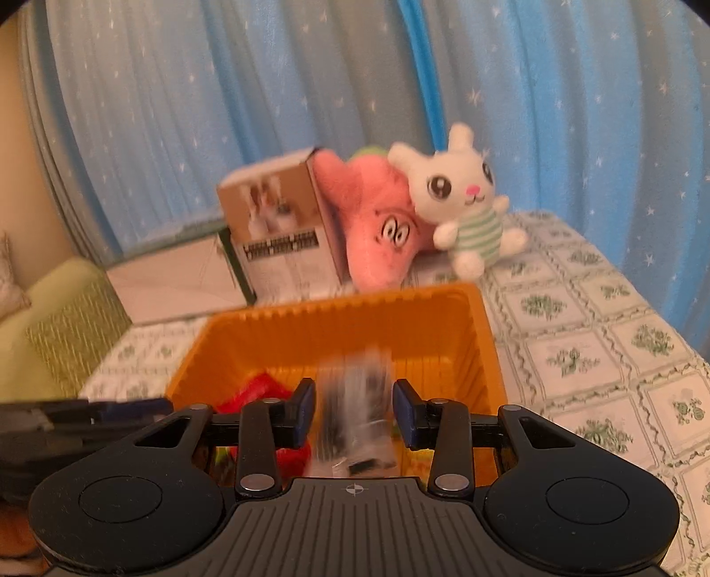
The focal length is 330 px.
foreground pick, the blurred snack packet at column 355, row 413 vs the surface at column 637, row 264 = the blurred snack packet at column 355, row 413
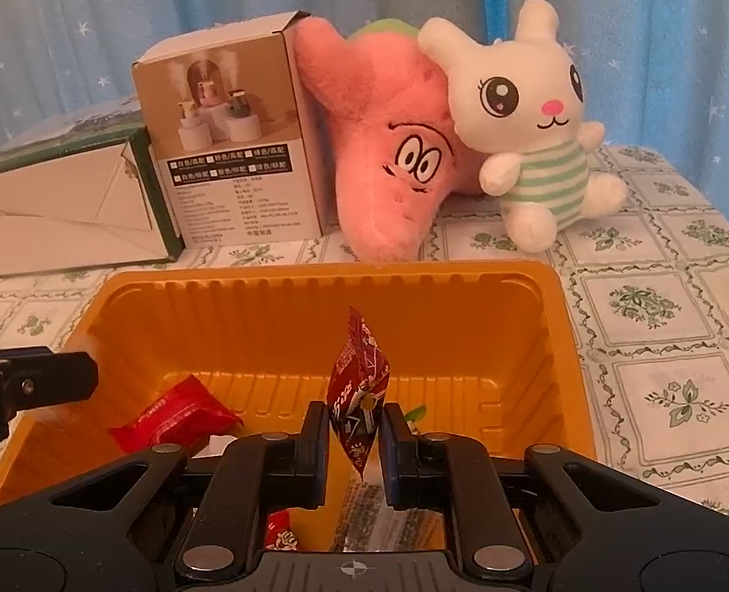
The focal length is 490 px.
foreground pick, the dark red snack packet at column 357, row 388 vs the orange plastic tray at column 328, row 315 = the dark red snack packet
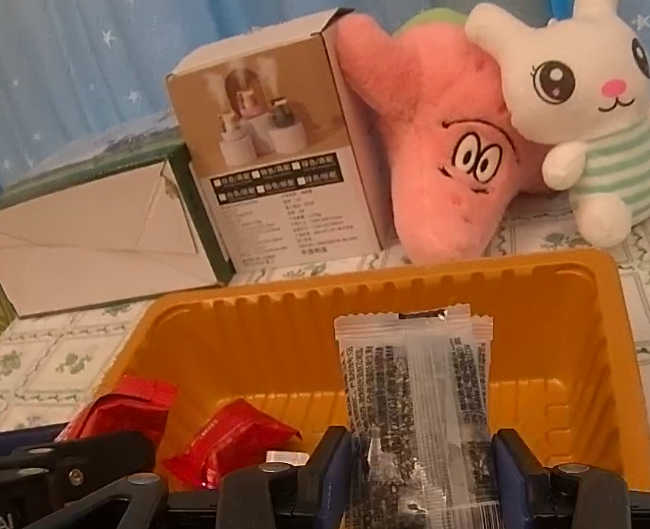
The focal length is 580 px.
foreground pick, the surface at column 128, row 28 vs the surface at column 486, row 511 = the surface at column 486, row 511
